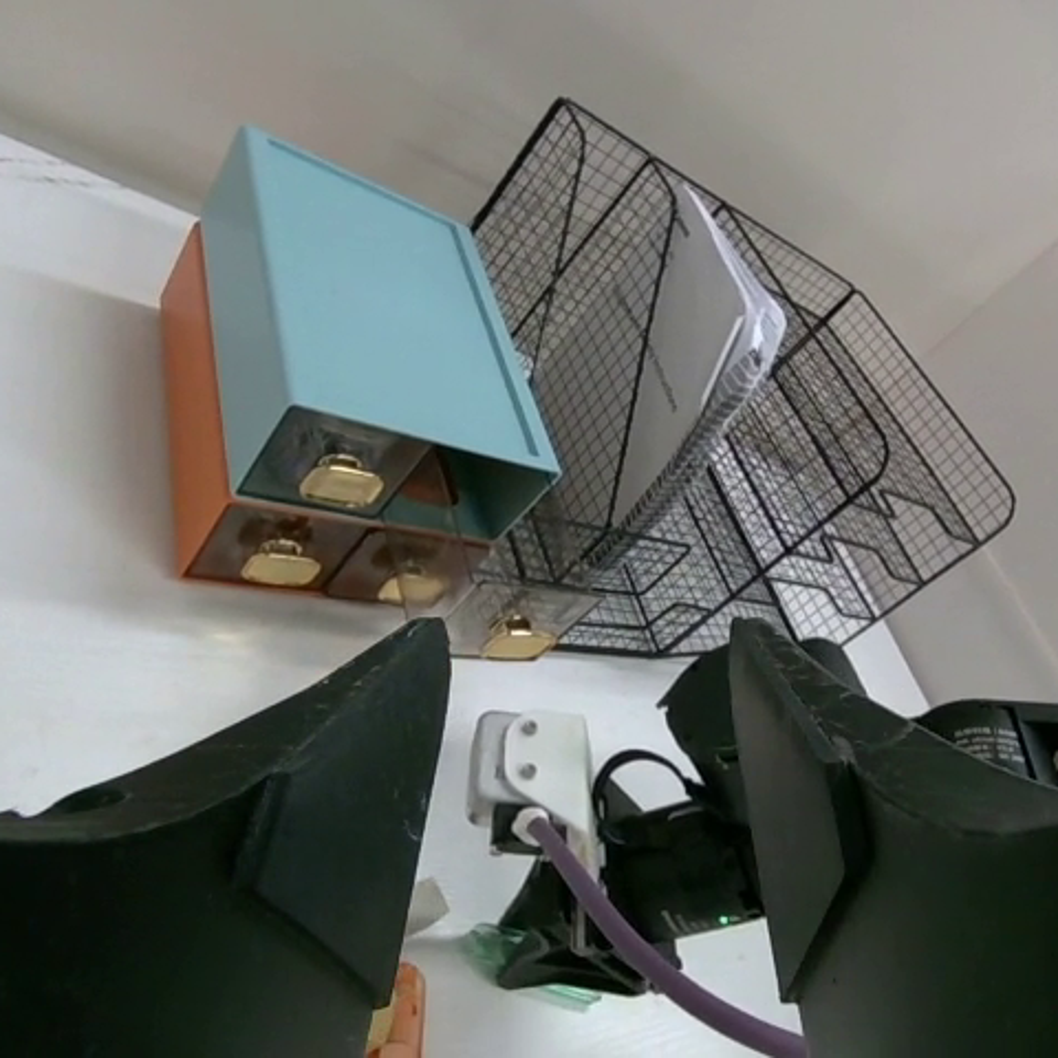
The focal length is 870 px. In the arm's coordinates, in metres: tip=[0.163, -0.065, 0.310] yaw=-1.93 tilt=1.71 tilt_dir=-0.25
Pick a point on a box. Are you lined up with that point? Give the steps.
Box: at (362, 347)
Going straight down, the gripper lands: below the picture
Offset right in the picture ≈ -0.036 m
Offset up in the picture ≈ 0.301 m
Picture right, in the arm's axes = (cos(yaw), sin(yaw)) = (cos(-1.93), sin(-1.93)) = (-0.352, -0.936)
Picture up, in the arm's axes = (-sin(yaw), cos(yaw)) = (0.936, -0.352)
Move = offset right × picture right + offset up × picture up = -0.036 × (-0.352, -0.936) + 0.301 × (0.936, -0.352) = (0.294, -0.072) m
Target = tip + move = (0.163, -0.065) + (0.294, -0.072) = (0.457, -0.137) m
Length of the move = √(0.294² + (-0.072)²) = 0.303 m
Lined up (within 0.02 m)? 0.303 ≥ 0.02, so no
